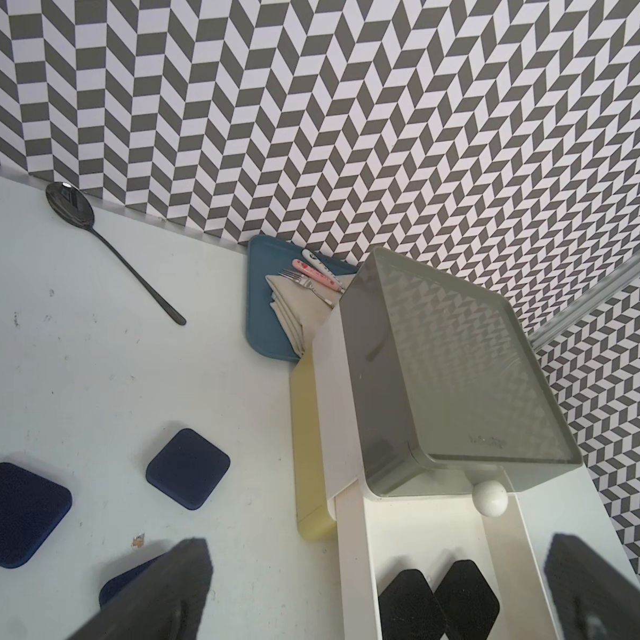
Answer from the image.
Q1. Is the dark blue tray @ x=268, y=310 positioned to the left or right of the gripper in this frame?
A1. left

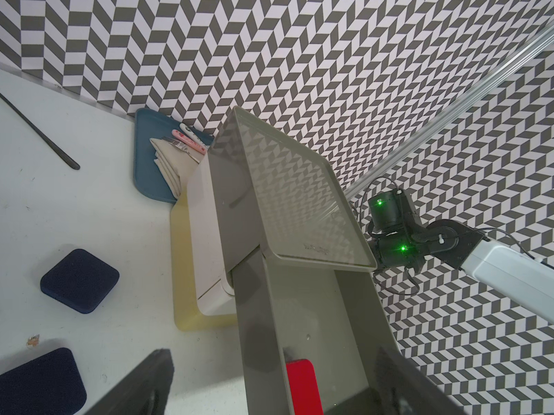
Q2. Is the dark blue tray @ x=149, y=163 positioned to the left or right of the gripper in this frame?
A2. left

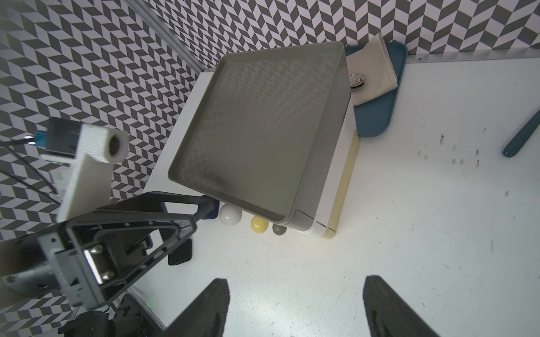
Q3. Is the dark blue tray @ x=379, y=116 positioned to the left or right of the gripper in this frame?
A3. right

